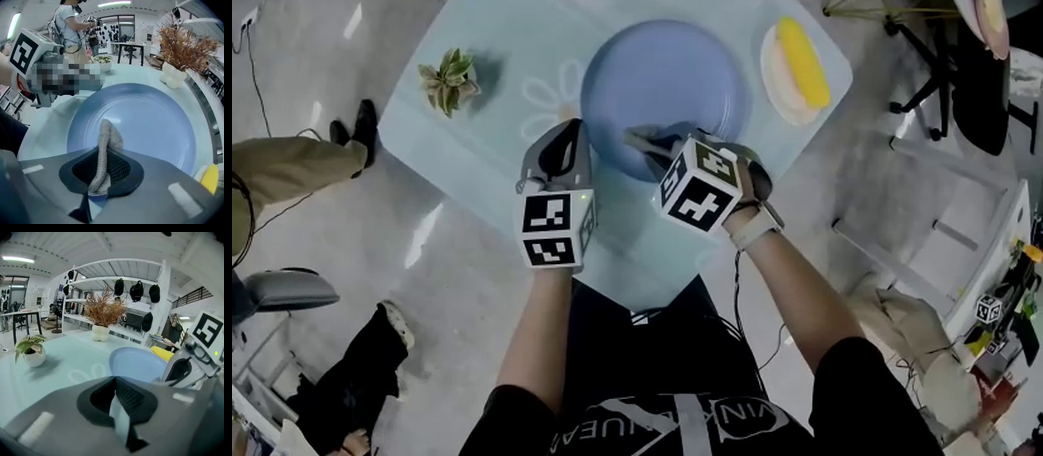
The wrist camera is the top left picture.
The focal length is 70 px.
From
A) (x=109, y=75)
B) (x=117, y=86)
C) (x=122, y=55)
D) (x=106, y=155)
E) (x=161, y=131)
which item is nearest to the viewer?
(x=106, y=155)

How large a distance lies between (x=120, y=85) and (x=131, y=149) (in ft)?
0.47

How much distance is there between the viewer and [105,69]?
0.27 meters

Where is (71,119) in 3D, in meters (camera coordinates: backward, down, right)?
(-0.143, 0.019, -0.100)

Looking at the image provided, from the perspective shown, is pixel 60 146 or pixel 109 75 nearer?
pixel 60 146

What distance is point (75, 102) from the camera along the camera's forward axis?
0.577 ft

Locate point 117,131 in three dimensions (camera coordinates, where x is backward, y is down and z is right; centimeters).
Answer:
(-12.6, 3.8, 1.2)

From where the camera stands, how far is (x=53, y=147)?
101mm

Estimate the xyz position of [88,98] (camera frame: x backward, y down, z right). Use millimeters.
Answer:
(-135, -30, -51)

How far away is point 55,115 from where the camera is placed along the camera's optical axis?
0.15 m

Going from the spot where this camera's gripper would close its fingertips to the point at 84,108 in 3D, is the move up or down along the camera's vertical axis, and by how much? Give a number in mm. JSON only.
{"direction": "up", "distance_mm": 63}

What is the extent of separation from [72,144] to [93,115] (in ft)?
0.24

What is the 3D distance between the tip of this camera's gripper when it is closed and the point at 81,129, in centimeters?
4.6

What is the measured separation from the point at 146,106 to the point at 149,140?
0.258 ft

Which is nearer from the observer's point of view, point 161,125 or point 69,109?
point 161,125

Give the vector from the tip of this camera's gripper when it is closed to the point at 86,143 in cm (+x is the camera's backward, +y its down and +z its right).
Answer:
(-0.8, 0.6, -2.6)

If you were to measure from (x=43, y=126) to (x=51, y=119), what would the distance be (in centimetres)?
3.4

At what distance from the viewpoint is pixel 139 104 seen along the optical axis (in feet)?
0.53

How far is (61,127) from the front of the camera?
130 millimetres

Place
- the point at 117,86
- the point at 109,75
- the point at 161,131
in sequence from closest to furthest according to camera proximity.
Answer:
the point at 161,131
the point at 117,86
the point at 109,75

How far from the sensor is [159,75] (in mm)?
271

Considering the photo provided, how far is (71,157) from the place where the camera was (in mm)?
54

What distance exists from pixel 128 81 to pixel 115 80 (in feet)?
0.16

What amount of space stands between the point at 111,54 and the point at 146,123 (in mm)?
4596

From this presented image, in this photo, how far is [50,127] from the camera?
12.7 cm

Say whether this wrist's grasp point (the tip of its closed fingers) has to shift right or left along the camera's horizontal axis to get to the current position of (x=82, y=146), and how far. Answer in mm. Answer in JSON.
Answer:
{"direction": "left", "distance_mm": 32}

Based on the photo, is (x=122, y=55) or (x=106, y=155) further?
(x=122, y=55)
